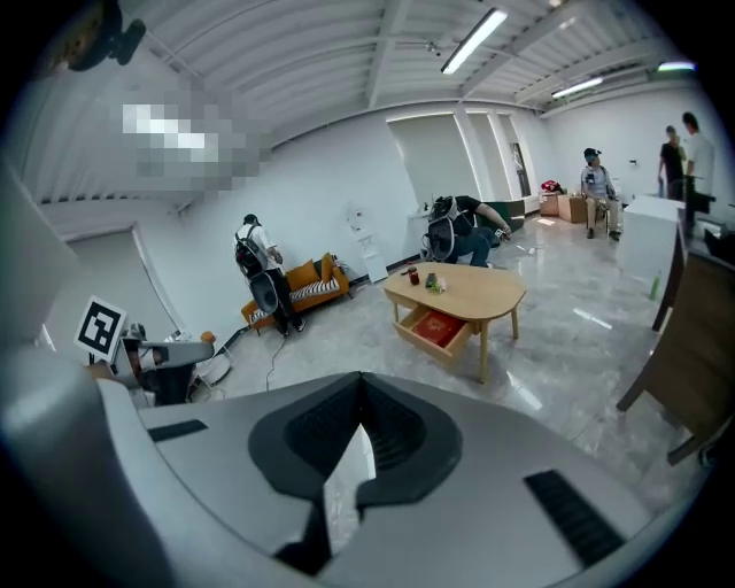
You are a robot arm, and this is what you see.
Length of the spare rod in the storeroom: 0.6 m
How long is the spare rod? The spare rod is 0.6 m long.
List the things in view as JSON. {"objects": ["gripper", "wooden table", "open drawer", "orange sofa", "people", "backpack", "cardboard boxes", "ceiling lights", "black-and-white square marker"]}
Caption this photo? Gripper's view of people in a bright room
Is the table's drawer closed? No, the drawer is pulled open.
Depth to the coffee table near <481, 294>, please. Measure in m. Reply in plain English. Estimated at 0.78m.
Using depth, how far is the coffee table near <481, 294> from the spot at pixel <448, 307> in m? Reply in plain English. Just about 0.19m.
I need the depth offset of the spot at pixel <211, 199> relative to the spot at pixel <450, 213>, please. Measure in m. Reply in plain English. It's 0.58m farther away.
